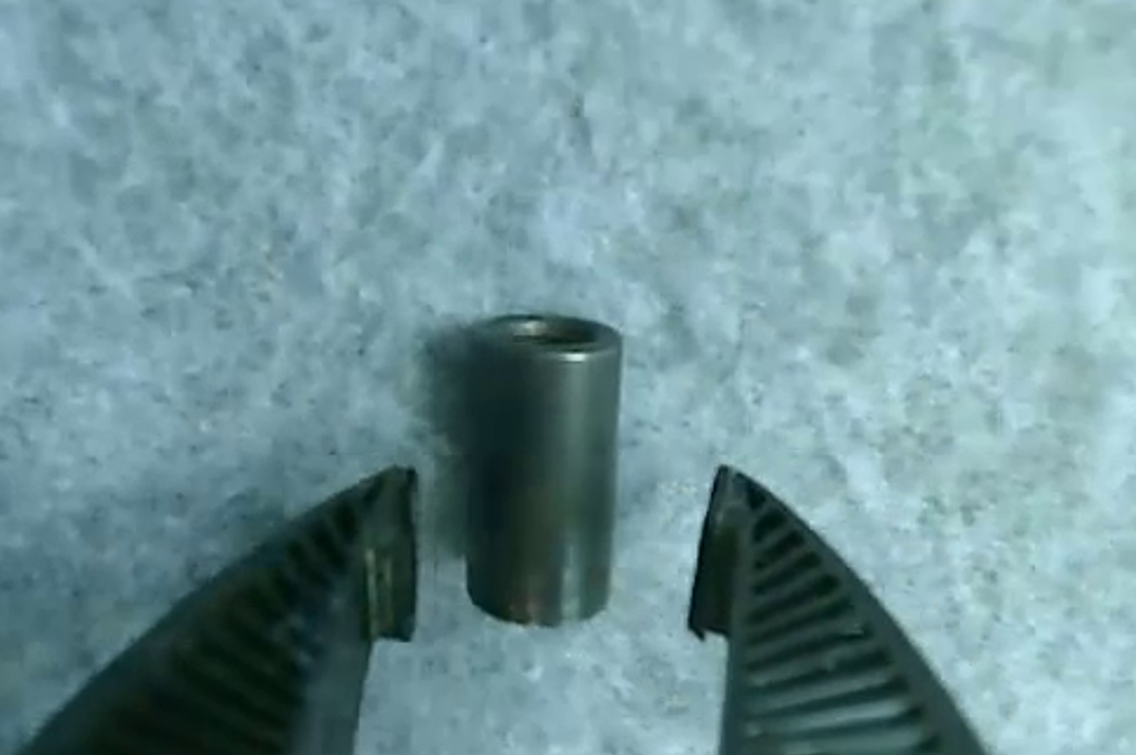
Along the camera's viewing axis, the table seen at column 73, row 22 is 12 centimeters out.
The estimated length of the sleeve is 4 centimeters.
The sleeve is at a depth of 12 centimeters.
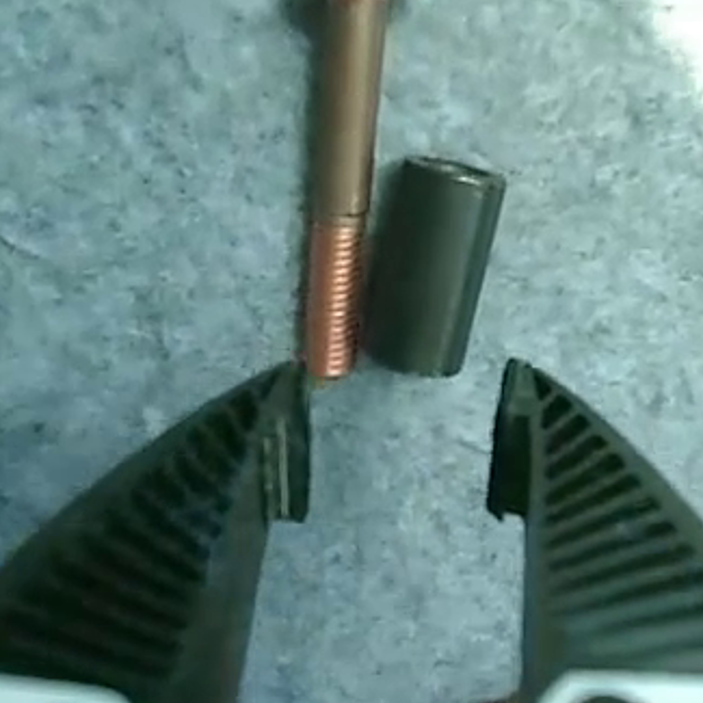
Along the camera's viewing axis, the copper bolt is 16 centimeters out.
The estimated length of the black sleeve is 4 centimeters.
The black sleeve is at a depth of 16 centimeters.
